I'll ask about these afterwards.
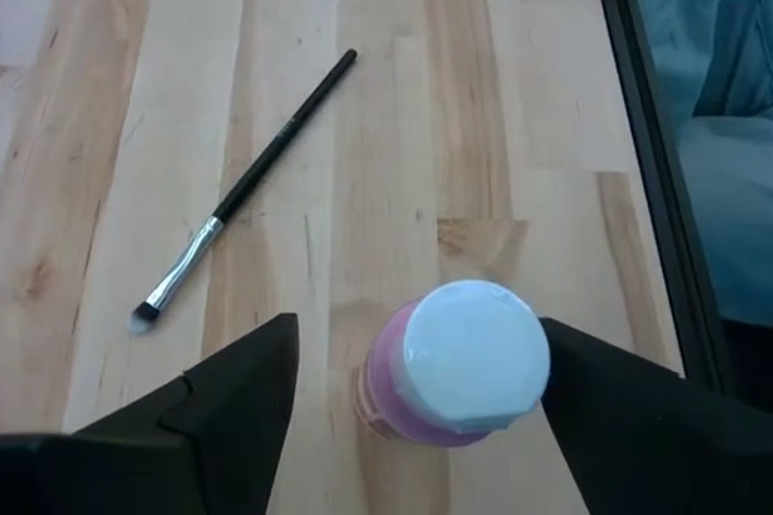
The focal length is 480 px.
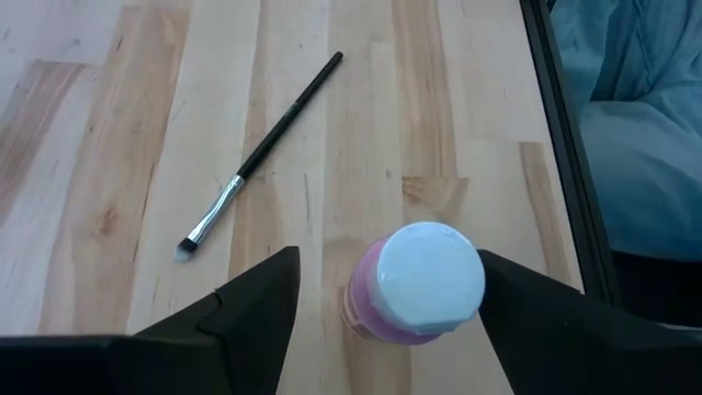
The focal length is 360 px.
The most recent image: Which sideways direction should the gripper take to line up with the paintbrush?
Left.
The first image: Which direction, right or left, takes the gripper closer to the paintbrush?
Left.
